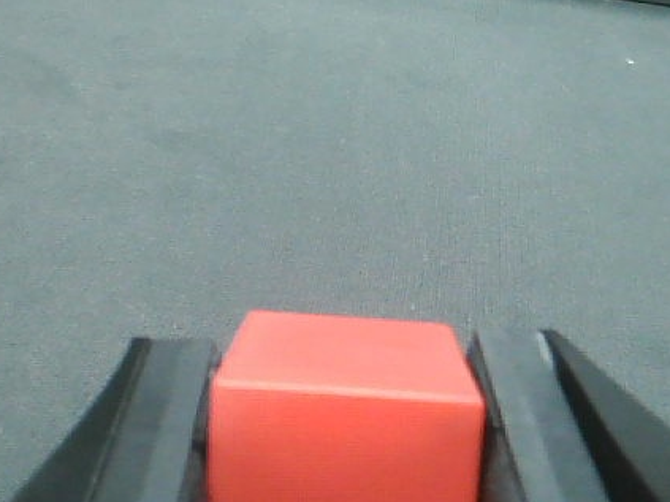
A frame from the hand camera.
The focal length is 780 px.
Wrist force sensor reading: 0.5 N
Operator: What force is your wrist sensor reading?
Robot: 0.5 N
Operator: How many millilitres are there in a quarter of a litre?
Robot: 250 millilitres
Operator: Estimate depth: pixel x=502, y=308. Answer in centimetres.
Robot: 48.9 cm
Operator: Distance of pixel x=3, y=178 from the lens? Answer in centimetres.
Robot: 54.6 cm
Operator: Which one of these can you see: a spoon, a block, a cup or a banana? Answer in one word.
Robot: Block
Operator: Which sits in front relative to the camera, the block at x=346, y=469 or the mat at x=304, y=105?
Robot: the block
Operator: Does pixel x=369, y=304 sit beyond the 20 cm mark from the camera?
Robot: yes
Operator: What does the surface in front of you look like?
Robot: It is a plain, dark grey surface with a fine texture.
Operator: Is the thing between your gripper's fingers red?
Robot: Yes, it is red.
